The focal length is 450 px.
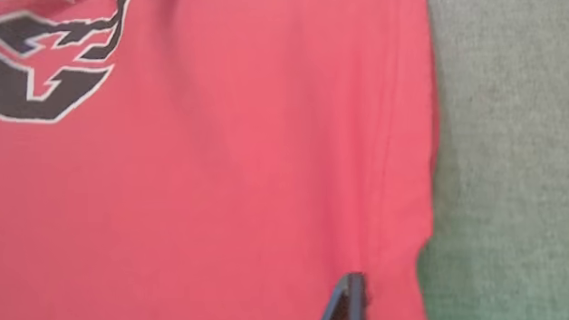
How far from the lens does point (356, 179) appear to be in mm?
134

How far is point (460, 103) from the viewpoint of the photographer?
15.5cm

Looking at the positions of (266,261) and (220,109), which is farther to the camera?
(220,109)

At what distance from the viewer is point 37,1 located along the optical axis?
25.8 cm

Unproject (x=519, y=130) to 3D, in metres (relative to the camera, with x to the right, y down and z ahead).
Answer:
(0.077, -0.011, 0.141)

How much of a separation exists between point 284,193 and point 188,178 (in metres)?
0.033

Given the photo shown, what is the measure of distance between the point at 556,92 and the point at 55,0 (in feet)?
0.784

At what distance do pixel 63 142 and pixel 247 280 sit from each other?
95 mm

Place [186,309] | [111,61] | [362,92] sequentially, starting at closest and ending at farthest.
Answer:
[186,309] < [362,92] < [111,61]

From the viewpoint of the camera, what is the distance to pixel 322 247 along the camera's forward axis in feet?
0.400

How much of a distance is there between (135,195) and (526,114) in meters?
0.132

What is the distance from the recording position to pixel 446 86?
0.162 meters

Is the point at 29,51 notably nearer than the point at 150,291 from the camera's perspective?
No

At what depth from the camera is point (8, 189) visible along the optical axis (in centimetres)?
16.8

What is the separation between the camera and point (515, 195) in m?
0.126

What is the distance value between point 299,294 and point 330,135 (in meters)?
0.056

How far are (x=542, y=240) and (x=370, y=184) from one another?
5.2 cm

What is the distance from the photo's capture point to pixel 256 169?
14.8 cm

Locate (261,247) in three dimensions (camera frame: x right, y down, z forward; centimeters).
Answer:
(-0.7, 2.5, 12.9)

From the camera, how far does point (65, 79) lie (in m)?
0.209

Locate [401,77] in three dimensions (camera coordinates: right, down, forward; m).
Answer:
(0.040, -0.028, 0.154)

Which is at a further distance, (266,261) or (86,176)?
(86,176)

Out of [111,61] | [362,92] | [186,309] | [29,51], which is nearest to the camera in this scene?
[186,309]
